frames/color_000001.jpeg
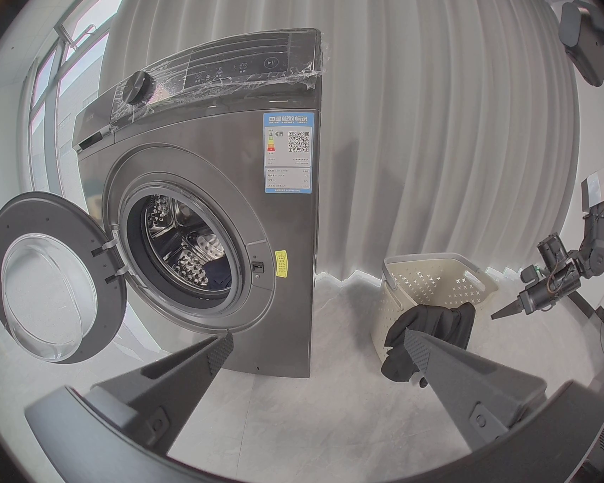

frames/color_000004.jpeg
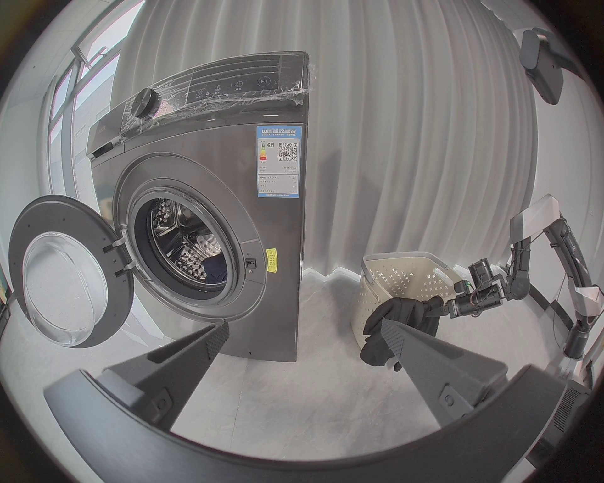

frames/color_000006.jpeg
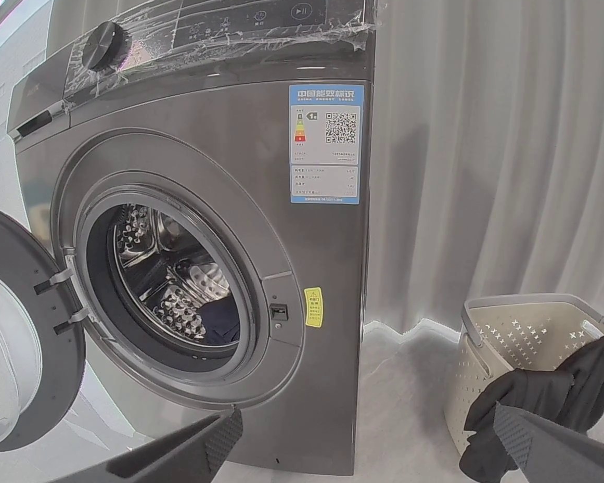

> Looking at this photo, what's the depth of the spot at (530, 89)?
Approximately 56.8 cm.
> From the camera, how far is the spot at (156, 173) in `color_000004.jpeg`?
Looks like 24.0 cm.
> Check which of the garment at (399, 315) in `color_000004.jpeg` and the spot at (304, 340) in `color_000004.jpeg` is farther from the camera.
The spot at (304, 340) in `color_000004.jpeg` is the more distant one.
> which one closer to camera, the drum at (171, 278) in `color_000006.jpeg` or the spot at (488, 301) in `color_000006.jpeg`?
Pretty sure it's the spot at (488, 301) in `color_000006.jpeg`.
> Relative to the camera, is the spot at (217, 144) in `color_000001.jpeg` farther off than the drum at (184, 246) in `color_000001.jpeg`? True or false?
False.
